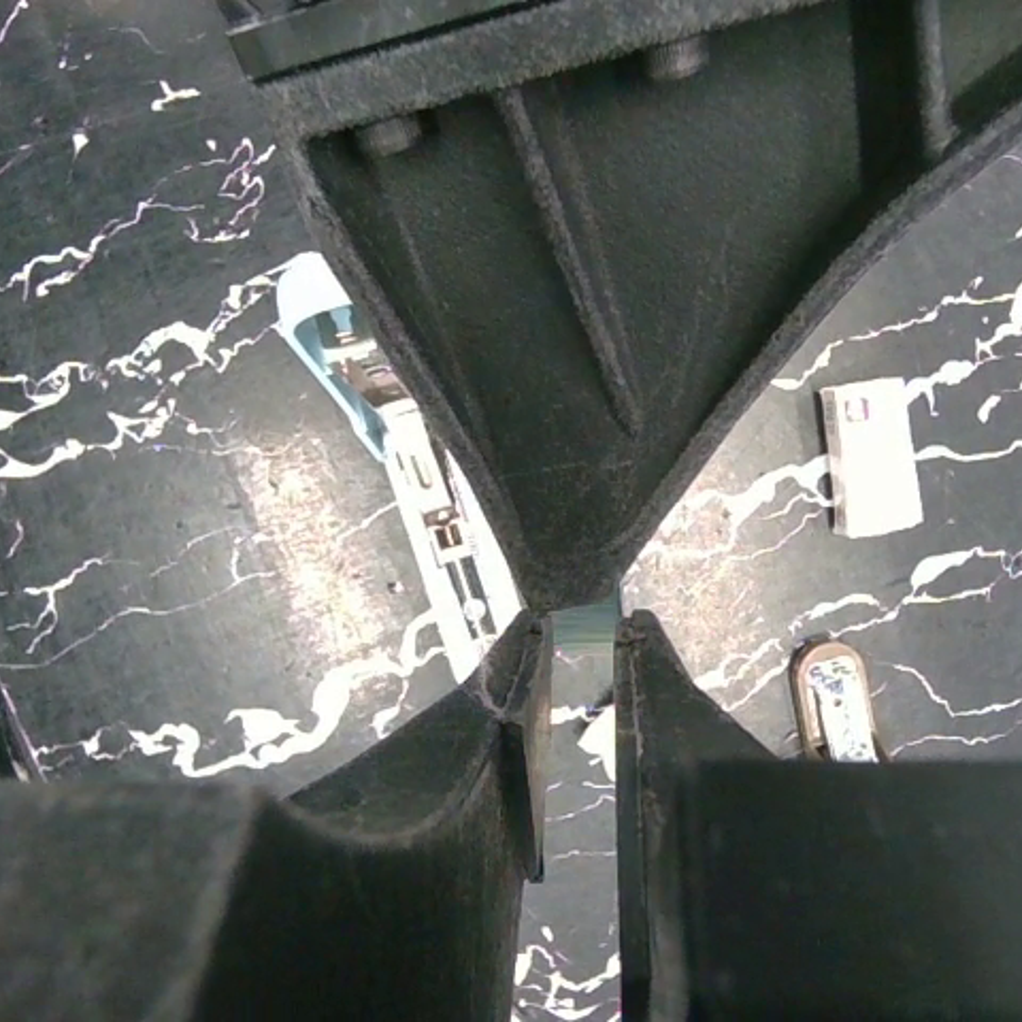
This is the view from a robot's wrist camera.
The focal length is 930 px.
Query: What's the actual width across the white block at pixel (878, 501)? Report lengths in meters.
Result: Maybe 0.031 m.
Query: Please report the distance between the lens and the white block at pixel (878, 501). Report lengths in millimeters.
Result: Depth: 334 mm.
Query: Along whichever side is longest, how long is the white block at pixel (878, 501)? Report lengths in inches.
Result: It comes to about 2.2 in.
